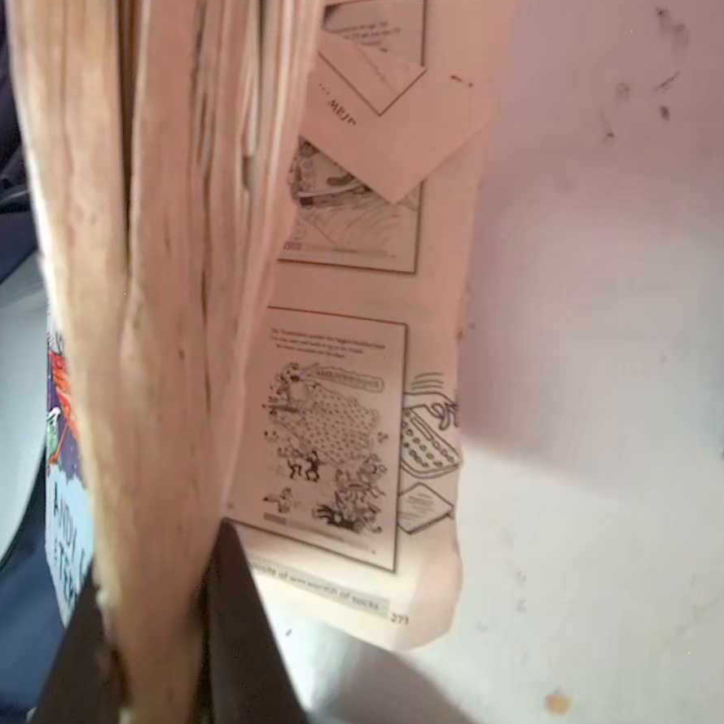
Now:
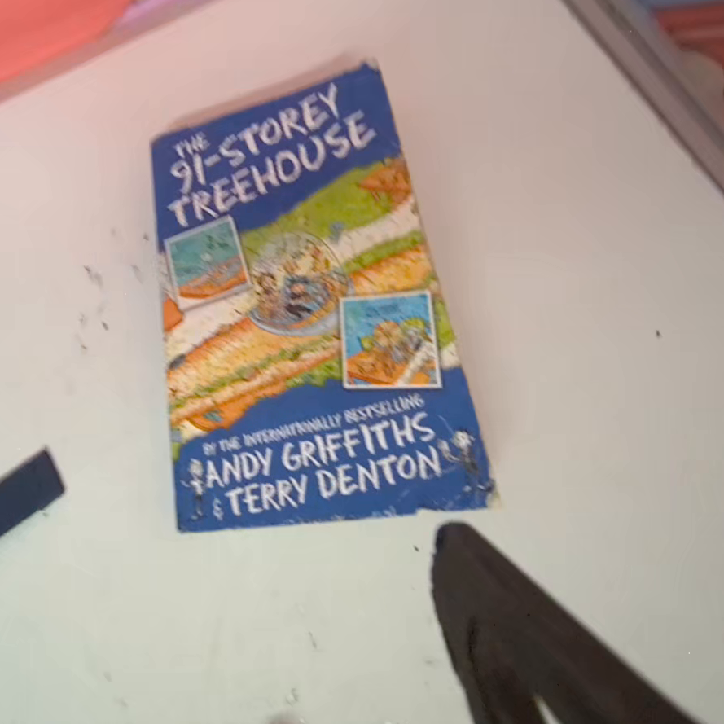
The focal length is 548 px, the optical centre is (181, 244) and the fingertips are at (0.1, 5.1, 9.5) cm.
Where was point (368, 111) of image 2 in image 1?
out of view
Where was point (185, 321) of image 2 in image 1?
out of view
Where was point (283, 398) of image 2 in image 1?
out of view
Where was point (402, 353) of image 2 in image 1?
out of view
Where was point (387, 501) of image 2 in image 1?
out of view
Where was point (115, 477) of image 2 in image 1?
[613, 342]
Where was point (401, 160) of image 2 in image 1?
out of view
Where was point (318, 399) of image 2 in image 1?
out of view
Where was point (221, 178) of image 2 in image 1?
out of view
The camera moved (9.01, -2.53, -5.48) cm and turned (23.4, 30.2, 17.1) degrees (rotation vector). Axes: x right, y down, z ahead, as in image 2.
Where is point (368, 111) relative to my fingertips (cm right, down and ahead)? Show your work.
In image 1: out of view, so can't triangulate
Depth ≈ 29.8 cm
Right of the camera ≈ 10.2 cm
Down from the camera ≈ -6.7 cm
From the fingertips = (right, down, depth) − fingertips = (10.2, -6.7, 29.8) − (0.1, 5.1, 9.5) = (10.1, -11.8, 20.3) cm
Would closing now pinch that exact spot? no
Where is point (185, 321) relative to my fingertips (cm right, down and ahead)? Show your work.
In image 1: out of view, so can't triangulate
Depth ≈ 28.8 cm
Right of the camera ≈ 0.2 cm
Down from the camera ≈ 3.8 cm
From the fingertips = (right, down, depth) − fingertips = (0.2, 3.8, 28.8) − (0.1, 5.1, 9.5) = (0.1, -1.3, 19.3) cm
Would closing now pinch that exact spot? no
